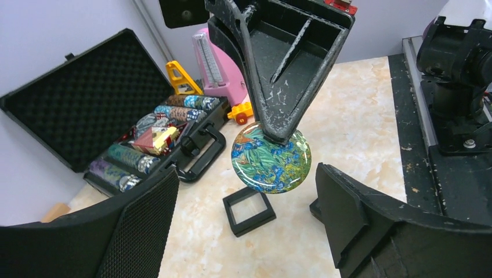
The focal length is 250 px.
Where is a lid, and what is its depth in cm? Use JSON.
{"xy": [77, 107], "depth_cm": 56.6}
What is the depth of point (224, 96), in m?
0.652
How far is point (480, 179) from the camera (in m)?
0.322
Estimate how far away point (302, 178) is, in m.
0.128
